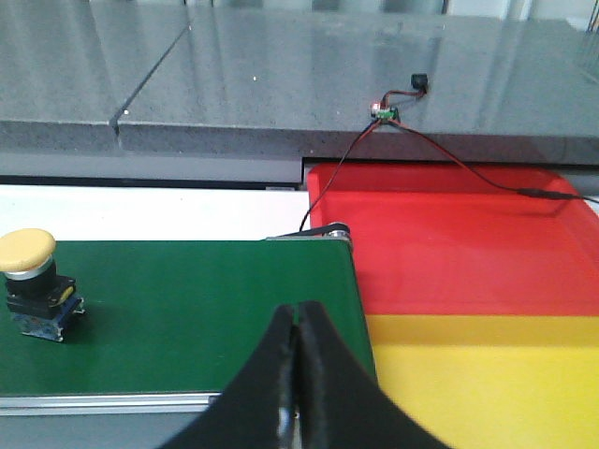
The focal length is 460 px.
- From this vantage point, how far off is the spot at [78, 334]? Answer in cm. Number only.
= 32.4
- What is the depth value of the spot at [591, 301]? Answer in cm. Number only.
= 45.4
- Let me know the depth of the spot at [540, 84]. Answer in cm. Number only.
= 68.7
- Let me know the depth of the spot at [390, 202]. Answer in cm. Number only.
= 58.1
